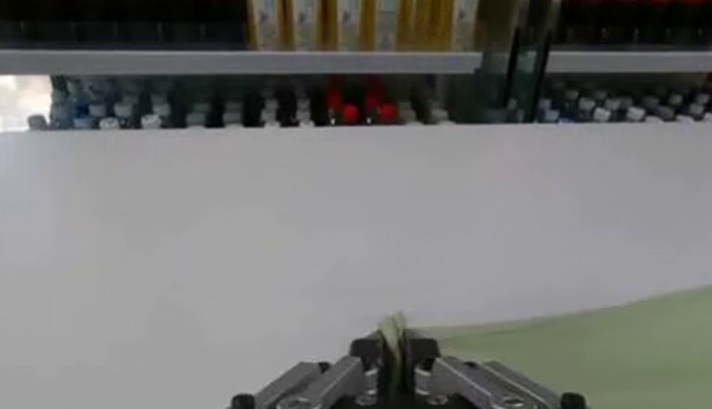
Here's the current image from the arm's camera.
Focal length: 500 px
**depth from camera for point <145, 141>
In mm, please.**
397

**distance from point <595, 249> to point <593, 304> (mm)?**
52

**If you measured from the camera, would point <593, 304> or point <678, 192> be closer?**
point <593, 304>

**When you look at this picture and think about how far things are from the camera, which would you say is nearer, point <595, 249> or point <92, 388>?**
point <92, 388>

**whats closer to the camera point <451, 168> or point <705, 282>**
point <705, 282>

